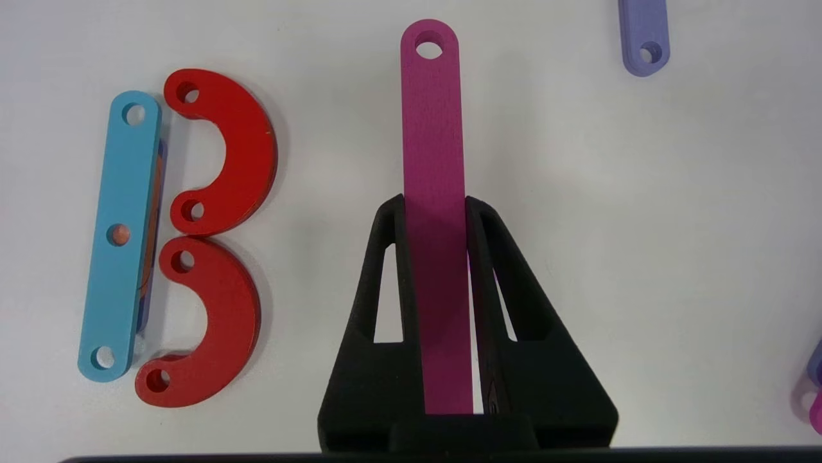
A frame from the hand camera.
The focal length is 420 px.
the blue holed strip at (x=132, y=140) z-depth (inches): 6.7
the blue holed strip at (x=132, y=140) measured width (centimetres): 2.2
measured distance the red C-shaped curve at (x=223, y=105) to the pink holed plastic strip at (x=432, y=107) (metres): 0.103
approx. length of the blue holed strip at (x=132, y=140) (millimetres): 119
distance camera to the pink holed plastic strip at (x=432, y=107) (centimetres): 12.3
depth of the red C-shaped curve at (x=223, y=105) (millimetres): 176
